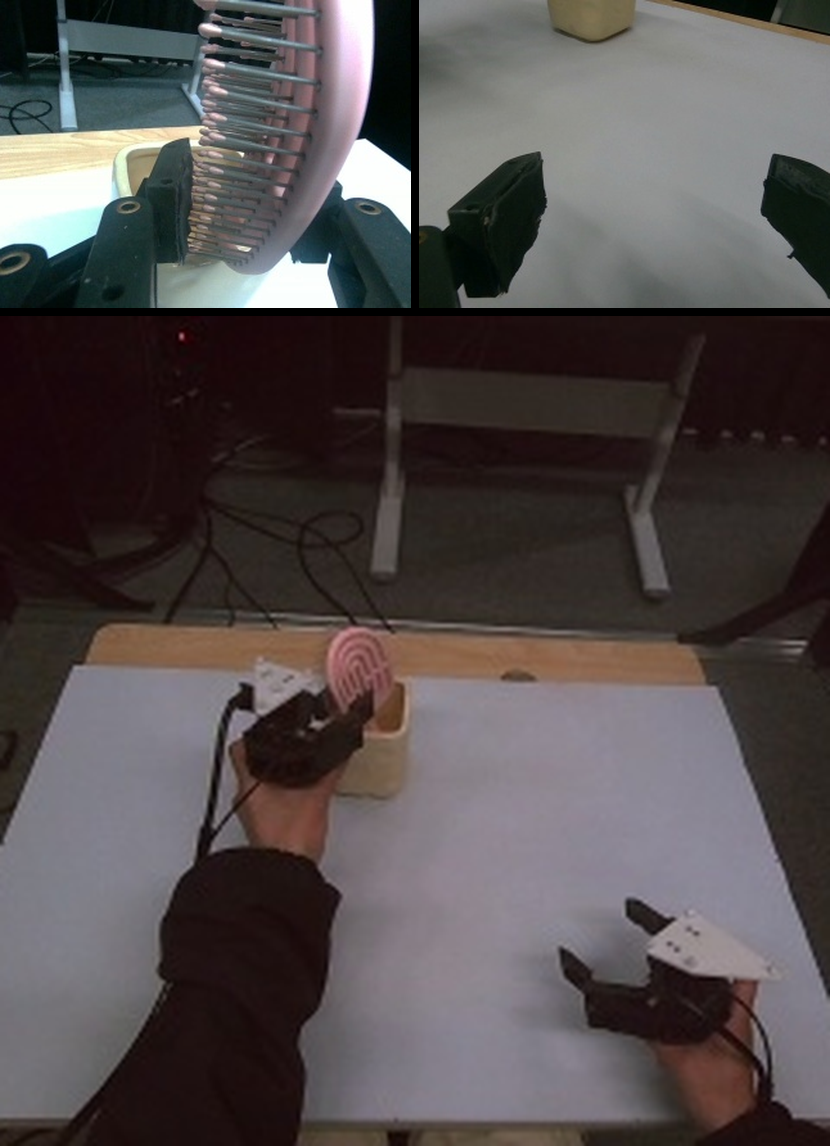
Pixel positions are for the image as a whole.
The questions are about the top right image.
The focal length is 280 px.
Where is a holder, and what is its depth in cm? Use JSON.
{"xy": [594, 17], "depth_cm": 28.9}
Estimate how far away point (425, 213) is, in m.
0.152
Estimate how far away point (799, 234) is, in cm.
7.9
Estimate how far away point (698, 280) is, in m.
0.131
